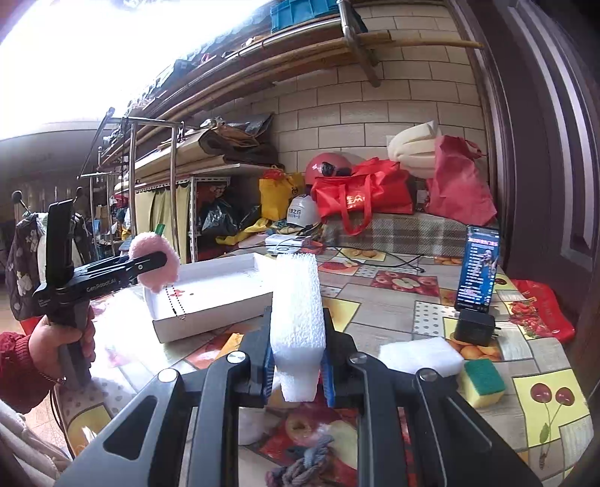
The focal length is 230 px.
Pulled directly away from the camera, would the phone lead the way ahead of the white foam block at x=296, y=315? Yes.
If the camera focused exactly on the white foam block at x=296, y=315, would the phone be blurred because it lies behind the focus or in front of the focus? Behind the focus.
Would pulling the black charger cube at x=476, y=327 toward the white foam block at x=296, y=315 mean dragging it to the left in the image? Yes.
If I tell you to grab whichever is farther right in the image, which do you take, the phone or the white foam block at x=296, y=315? The phone.
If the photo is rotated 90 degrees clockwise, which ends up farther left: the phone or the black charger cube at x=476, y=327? The black charger cube.
